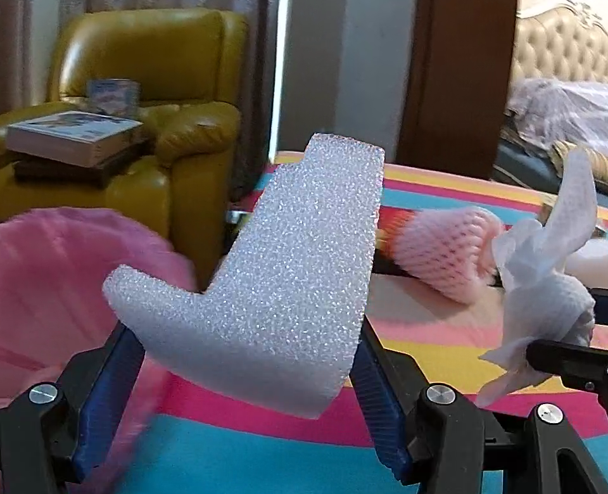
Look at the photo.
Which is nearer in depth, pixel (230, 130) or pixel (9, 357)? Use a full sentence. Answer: Out of pixel (230, 130) and pixel (9, 357), closest to the camera is pixel (9, 357).
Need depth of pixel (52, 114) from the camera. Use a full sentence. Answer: Pixel (52, 114) lies at roughly 1.08 m from the camera.
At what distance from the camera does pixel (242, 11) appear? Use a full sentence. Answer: From where the picture was taken, pixel (242, 11) is about 1.54 m away.
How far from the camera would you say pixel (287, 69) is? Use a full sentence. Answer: The range from the camera to pixel (287, 69) is 1.54 m.
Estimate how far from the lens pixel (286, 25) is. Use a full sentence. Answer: Pixel (286, 25) appears at a camera distance of 1.47 m.
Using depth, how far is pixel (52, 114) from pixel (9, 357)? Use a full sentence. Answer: Between pixel (52, 114) and pixel (9, 357), the distance is 1.13 m.
